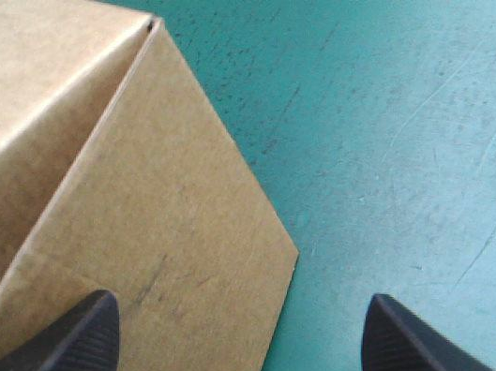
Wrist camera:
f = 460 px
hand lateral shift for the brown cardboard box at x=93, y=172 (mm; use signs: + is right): -35
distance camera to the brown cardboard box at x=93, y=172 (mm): 111
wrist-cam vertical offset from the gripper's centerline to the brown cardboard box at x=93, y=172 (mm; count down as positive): -41
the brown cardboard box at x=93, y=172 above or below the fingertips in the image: above
